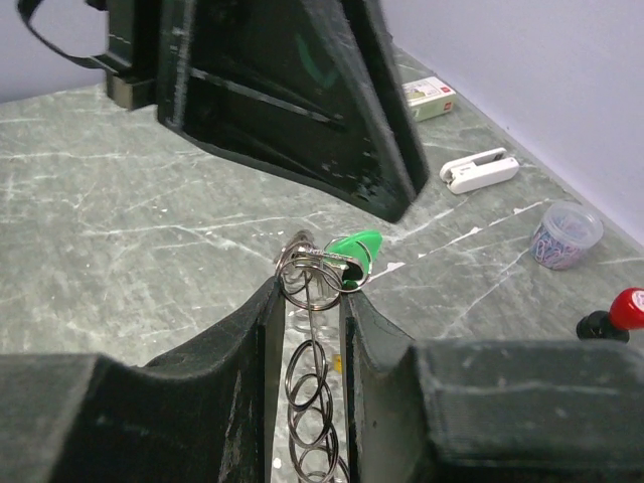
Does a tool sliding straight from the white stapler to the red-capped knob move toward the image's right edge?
Yes.
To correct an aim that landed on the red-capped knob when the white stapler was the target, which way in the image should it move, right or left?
Left.
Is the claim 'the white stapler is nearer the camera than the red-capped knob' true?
No.
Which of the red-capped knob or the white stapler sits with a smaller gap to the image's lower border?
The red-capped knob.
